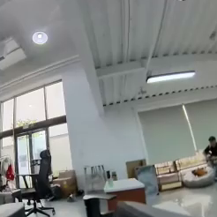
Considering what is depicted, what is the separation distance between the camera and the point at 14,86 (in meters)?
5.178

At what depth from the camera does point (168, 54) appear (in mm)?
2856

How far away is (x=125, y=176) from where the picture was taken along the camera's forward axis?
3.813 meters

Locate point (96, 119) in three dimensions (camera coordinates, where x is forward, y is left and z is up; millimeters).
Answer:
(4536, 394, -369)

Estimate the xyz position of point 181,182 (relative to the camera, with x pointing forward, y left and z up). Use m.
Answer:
(3.505, -2.274, -2.021)

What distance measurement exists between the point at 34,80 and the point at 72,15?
4.704m

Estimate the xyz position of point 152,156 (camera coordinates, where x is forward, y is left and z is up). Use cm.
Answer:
(415.9, -148.4, -147.9)

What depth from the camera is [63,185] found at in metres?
2.926

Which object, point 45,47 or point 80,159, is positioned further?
point 45,47

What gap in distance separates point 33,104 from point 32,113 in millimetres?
423

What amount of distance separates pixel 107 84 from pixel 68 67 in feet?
9.222

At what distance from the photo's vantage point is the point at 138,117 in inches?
182.83

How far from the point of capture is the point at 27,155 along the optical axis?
168.73 inches

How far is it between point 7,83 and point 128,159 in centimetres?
572.7

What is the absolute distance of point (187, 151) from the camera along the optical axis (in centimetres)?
427.2

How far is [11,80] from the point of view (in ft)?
15.587

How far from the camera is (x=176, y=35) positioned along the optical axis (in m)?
2.403

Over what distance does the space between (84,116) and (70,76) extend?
1842mm

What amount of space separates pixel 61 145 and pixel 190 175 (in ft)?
14.488

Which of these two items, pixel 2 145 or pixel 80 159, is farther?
pixel 2 145
